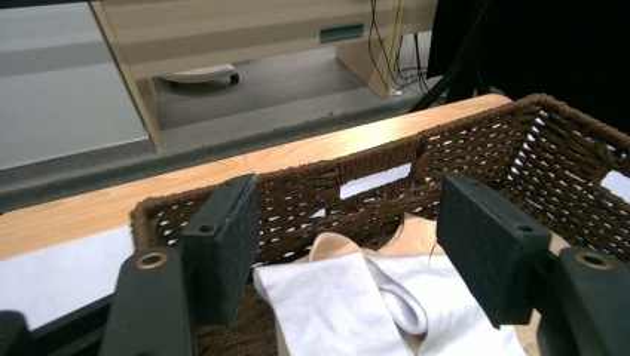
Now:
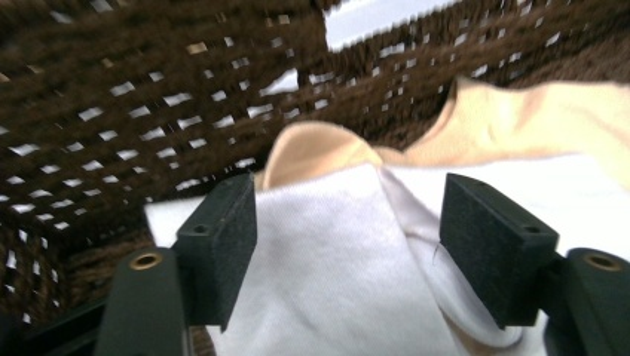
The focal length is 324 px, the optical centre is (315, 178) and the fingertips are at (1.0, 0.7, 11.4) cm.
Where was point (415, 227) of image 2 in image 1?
[382, 284]
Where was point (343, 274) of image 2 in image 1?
[348, 303]
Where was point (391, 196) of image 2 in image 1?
[371, 270]
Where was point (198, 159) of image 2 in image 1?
[272, 248]
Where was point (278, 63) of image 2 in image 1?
[317, 204]
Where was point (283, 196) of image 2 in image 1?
[320, 264]
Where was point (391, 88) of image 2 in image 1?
[369, 217]
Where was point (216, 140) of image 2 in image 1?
[284, 238]
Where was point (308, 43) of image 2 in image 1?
[332, 197]
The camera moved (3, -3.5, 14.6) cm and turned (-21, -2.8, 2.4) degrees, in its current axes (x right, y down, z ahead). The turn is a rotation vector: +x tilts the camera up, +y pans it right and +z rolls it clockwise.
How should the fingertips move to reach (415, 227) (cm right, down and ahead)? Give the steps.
Match in image 1: (382, 284)
Lens distortion: small
With the camera's turn undone = (382, 284) rotated by (21, 2.8, -2.4) degrees = (397, 159)
Disparity in y = 159 - 227 = -68 px
Pixels from centre = 159 - 178 = -19 px
Depth = (focal length · move down - pixels from centre · move ahead) / disparity = (324 · (-3.5) - (-19) · 14.6) / (-68) = (-1134 - (-277.4)) / (-68) = -856.6 / (-68) = 12.6 cm
Right of the camera = (x - centre x) · depth / focal length = (415 - 315) · 12.6 / 324 = 3.9 cm
Down from the camera = (y - centre y) · depth / focal length = (227 - 178) · 12.6 / 324 = 1.9 cm
Offset = (right, down, depth) - fingertips = (3.9, 1.9, 12.6) - (1.0, 0.7, 11.4) = (2.9, 1.2, 1.2) cm
Is that point where the fingertips would close? maybe
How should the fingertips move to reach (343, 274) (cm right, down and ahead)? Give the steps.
Match in image 1: (348, 303)
Lens distortion: small
With the camera's turn undone = (348, 303) rotated by (21, 2.8, -2.4) degrees = (364, 177)
Disparity in y = 177 - 274 = -97 px
Pixels from centre = 177 - 178 = -1 px
Depth = (focal length · move down - pixels from centre · move ahead) / disparity = (324 · (-3.5) - (-1) · 14.6) / (-97) = (-1134 - (-14.6)) / (-97) = -1119.4 / (-97) = 11.5 cm
Right of the camera = (x - centre x) · depth / focal length = (343 - 315) · 11.5 / 324 = 1.0 cm
Down from the camera = (y - centre y) · depth / focal length = (274 - 178) · 11.5 / 324 = 3.4 cm
Offset = (right, down, depth) - fingertips = (1.0, 3.4, 11.5) - (1.0, 0.7, 11.4) = (0.0, 2.7, 0.1) cm
Is that point where the fingertips would close? no
